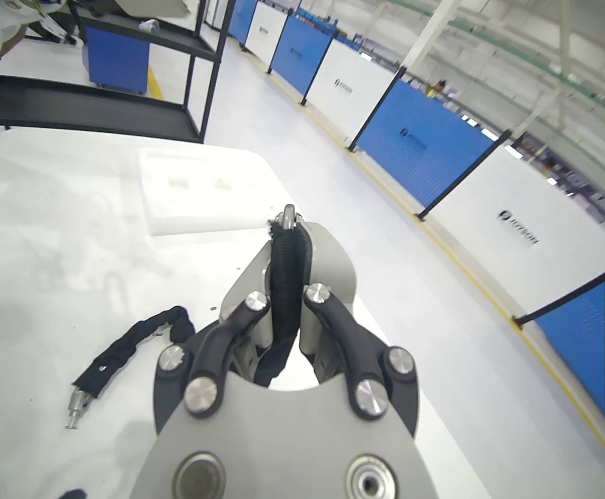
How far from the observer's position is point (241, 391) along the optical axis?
60 millimetres

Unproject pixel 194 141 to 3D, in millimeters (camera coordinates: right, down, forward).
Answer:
(-443, -453, 1017)

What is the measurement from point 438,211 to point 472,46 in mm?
3462

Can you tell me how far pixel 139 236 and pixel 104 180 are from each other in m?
0.151

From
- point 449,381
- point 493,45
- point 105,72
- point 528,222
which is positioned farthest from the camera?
point 493,45

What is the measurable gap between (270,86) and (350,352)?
14.509 ft

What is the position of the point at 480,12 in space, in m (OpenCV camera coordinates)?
(3.151, -3.793, 3.194)

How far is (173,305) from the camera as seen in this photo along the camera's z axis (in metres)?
0.326

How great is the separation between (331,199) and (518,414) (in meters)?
2.010

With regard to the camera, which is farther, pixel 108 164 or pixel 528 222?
pixel 528 222

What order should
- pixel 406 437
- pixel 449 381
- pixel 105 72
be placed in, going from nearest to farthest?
pixel 406 437 → pixel 449 381 → pixel 105 72

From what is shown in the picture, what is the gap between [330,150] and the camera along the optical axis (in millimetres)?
2820

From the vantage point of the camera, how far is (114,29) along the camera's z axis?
595mm

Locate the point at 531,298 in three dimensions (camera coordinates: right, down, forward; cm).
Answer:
(223.1, 52.9, 190.4)

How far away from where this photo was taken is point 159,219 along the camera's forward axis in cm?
36.3

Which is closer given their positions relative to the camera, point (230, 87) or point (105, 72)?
point (105, 72)

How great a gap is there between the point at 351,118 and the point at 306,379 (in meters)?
3.448

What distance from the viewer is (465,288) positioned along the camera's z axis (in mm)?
1986

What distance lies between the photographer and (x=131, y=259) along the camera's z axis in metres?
0.342

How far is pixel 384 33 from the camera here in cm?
396.7

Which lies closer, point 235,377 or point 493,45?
point 235,377

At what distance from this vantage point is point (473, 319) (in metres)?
1.733

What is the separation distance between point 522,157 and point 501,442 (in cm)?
223.4
